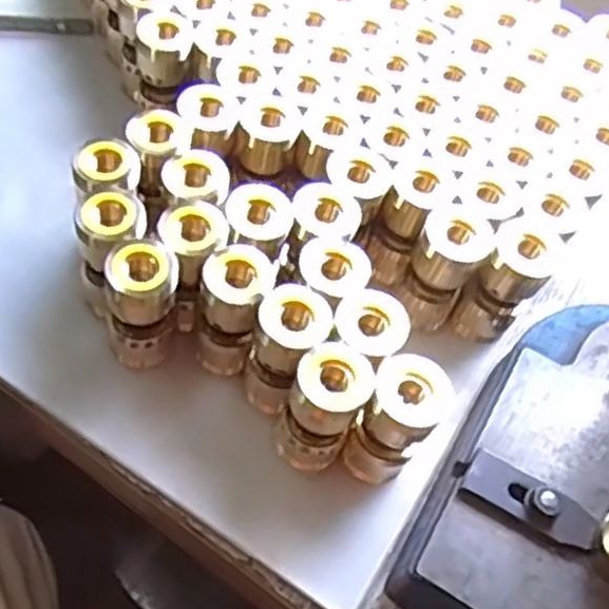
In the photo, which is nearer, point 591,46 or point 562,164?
point 562,164

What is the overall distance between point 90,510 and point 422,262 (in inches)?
31.09

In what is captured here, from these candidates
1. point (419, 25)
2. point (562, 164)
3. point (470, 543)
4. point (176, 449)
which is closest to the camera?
point (470, 543)

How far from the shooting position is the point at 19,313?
20.53 inches

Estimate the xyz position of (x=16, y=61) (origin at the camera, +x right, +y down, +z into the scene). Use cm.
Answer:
(-24.2, -20.4, 64.3)

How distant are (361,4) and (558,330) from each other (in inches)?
11.34

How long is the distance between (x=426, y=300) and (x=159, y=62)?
258 mm

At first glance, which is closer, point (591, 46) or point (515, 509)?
point (515, 509)

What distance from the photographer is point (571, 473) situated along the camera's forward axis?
47.5 cm

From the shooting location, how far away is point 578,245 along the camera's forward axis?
637 millimetres

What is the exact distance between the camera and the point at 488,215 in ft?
1.681

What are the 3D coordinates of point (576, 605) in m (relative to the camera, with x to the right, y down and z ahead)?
(0.142, 0.158, 0.430)

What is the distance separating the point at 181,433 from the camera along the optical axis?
0.491 metres

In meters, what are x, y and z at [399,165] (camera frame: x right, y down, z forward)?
(0.061, -0.090, 0.519)

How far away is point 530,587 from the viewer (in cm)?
43.2

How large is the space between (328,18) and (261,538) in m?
0.381

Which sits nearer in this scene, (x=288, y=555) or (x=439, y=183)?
(x=288, y=555)

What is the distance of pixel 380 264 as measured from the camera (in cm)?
57.5

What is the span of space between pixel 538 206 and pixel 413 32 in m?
0.177

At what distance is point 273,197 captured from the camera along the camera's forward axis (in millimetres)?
488

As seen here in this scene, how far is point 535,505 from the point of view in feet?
1.466

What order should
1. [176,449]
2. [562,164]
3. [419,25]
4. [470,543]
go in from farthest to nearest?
[419,25] > [562,164] > [176,449] > [470,543]

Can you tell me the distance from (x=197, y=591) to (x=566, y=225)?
84.0 centimetres
